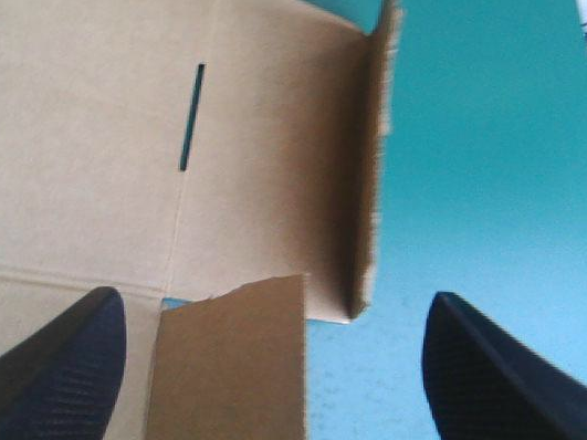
the point at column 202, row 224 distance to camera	0.27 metres
the point at column 132, row 92 distance to camera	0.27 metres
the point at column 42, row 353 camera depth	0.09 metres
